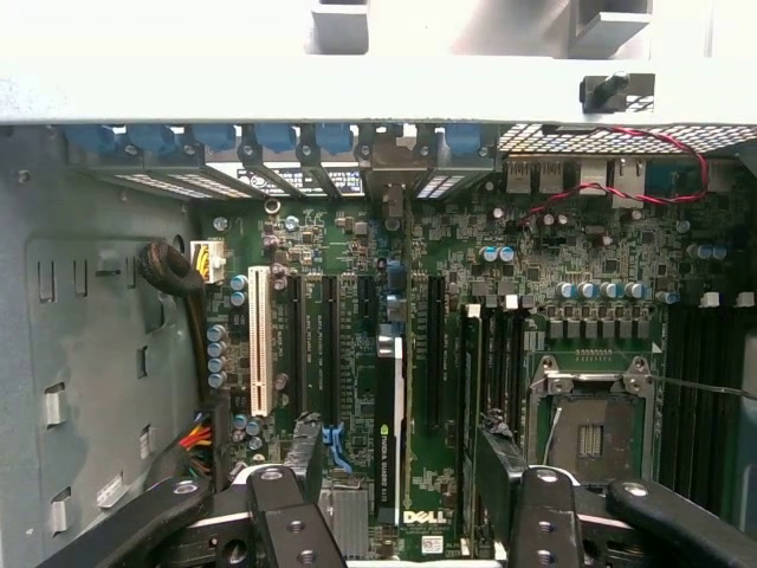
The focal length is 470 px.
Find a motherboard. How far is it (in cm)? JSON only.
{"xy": [429, 318], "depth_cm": 27.3}
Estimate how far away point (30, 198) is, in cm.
14.7
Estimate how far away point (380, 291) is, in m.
0.274
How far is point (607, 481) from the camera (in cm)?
28.2
